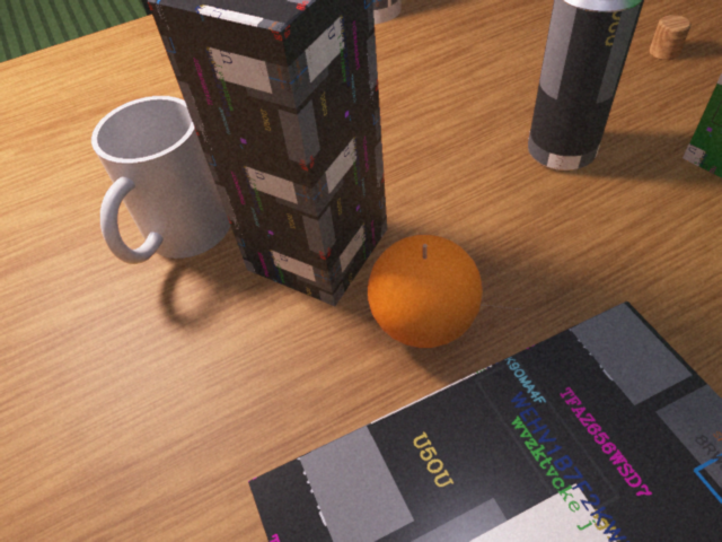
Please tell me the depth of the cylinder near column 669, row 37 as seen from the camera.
0.511 metres.
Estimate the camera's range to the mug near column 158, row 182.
0.368 metres.
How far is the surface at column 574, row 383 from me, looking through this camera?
0.316 metres.
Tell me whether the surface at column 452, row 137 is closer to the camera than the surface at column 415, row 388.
Nope.
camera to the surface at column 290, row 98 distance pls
0.261 metres.
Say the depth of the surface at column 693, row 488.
0.278 metres.
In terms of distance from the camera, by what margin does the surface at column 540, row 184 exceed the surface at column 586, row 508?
0.166 metres.
